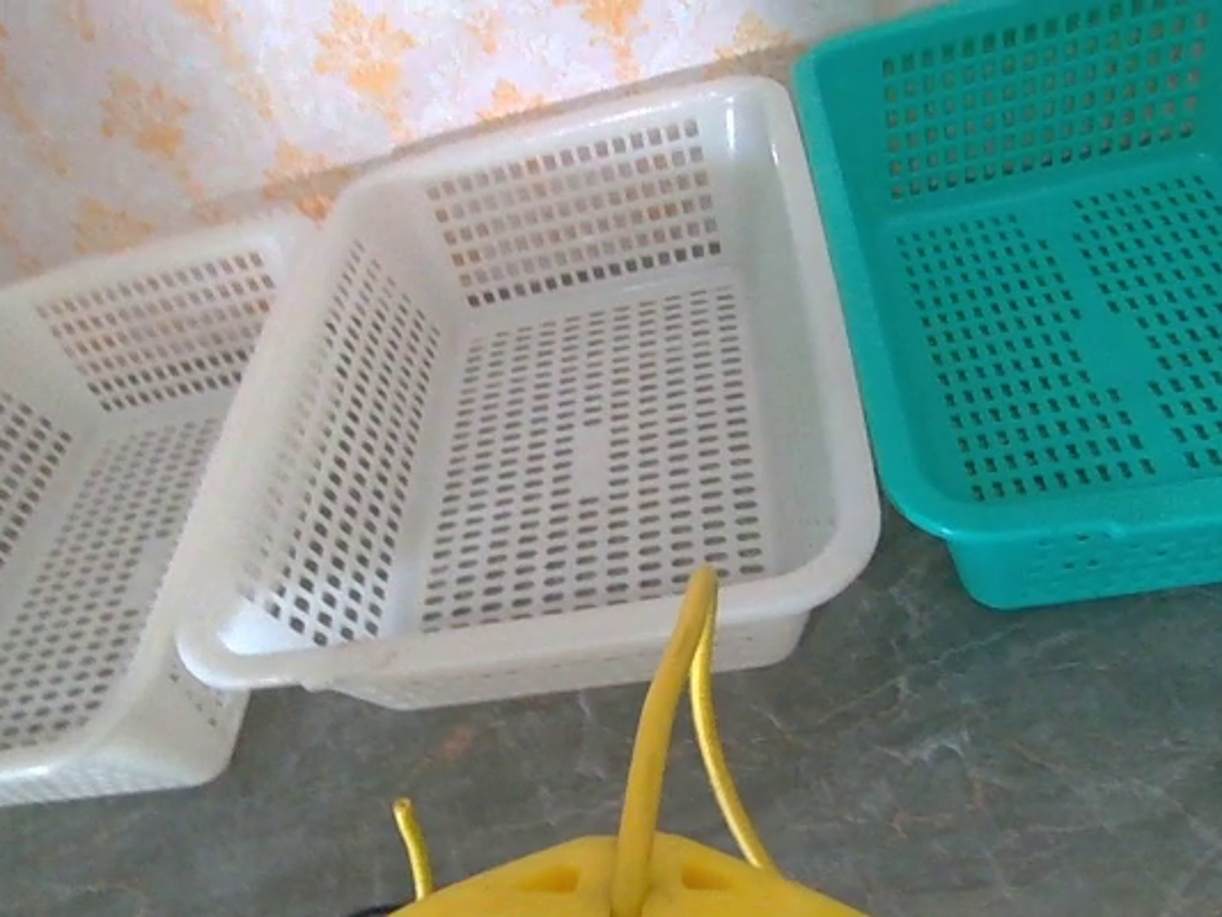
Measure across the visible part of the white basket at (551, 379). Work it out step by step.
Physical size ≈ 27.7 cm
Opposite edges: (213, 461), (847, 355)
Size in the image = √((847 − 213)² + (461 − 355)²) = 643 px
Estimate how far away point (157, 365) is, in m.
0.586
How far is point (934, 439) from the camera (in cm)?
43.1
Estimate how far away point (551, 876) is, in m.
0.081
